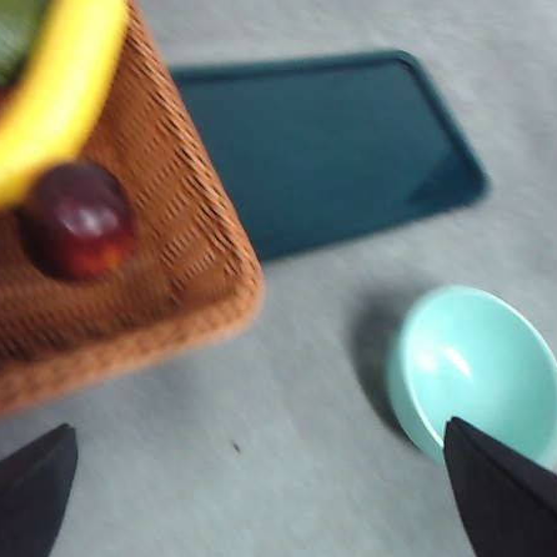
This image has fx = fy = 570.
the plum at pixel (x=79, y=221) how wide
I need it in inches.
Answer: About 2.4 inches.
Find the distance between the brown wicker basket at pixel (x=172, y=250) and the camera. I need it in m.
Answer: About 0.350 meters.
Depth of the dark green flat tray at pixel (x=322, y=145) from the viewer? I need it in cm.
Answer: About 45.4 centimeters from the camera.
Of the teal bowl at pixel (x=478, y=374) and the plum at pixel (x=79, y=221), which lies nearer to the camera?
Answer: The plum is the nearer one.
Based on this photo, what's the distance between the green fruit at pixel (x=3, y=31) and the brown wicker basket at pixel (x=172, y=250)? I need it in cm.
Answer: Around 15.5 centimeters, point to point.
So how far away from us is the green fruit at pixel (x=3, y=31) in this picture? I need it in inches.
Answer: About 12.8 inches.
